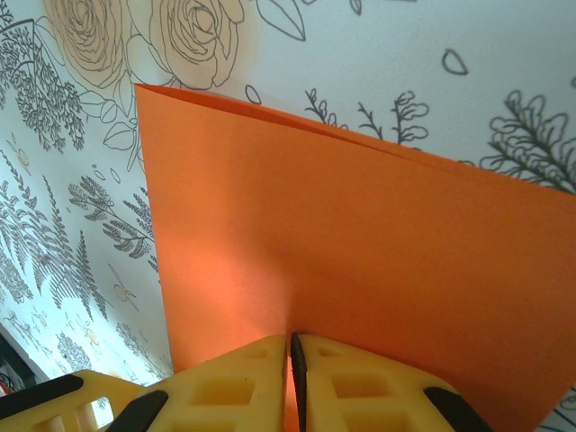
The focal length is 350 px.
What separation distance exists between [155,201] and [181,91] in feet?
0.116

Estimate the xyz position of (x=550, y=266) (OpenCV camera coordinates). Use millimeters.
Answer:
(39, 8, 52)

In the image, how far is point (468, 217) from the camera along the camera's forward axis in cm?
5.6

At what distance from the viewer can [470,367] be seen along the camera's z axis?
0.066 m

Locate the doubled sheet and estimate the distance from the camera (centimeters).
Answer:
(360, 244), 6.9 centimeters

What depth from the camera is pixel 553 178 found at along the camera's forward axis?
0.048 metres

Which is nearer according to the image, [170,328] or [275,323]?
[275,323]

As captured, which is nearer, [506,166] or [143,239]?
[506,166]

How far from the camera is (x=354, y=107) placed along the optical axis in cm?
6.0

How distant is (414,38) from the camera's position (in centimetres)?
5.1

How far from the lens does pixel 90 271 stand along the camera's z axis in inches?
6.19

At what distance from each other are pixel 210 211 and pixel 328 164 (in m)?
0.037

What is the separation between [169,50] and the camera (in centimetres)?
8.0

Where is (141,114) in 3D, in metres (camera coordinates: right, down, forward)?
(-0.039, -0.026, 0.091)

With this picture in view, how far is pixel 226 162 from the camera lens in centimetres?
8.0

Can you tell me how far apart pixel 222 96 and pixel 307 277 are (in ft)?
0.145

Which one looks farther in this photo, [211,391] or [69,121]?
[69,121]
